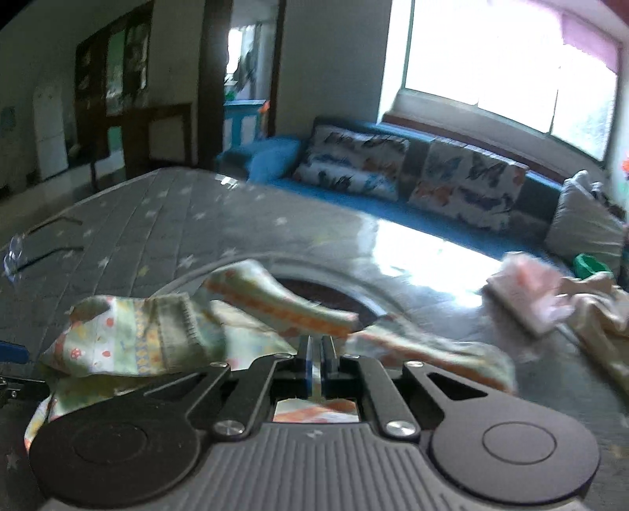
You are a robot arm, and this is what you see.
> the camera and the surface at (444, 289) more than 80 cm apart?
No.
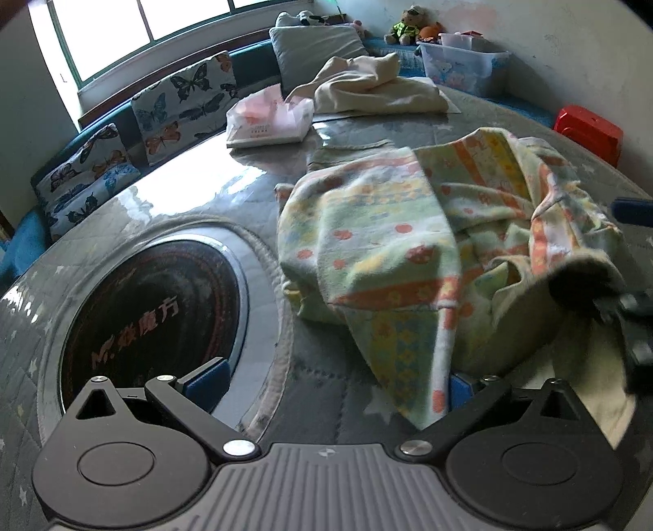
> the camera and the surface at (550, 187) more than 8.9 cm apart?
Yes.
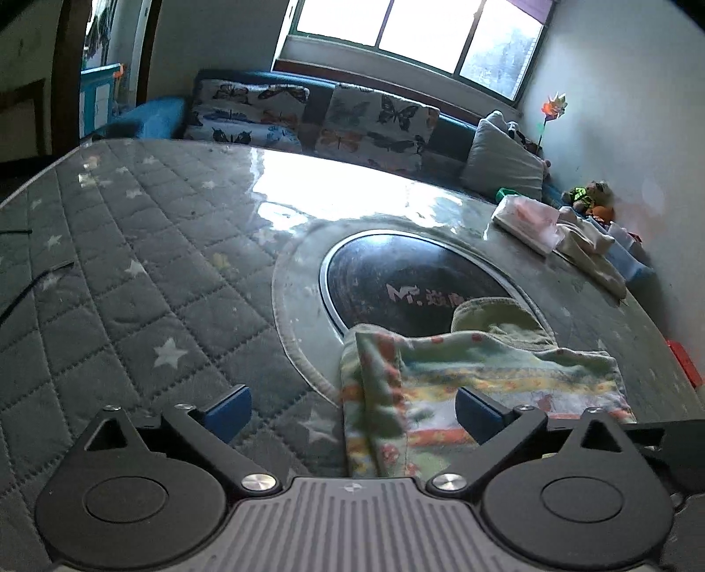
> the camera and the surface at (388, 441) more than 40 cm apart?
No.
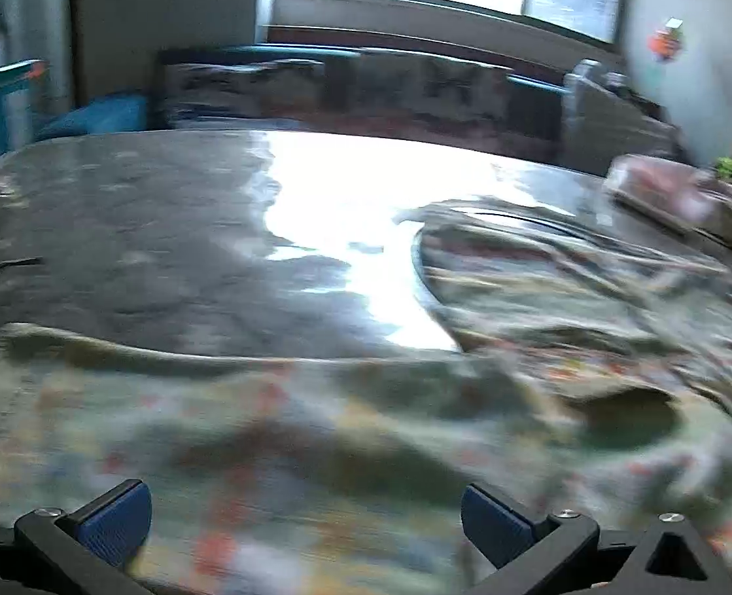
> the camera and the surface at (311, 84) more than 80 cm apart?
Yes.
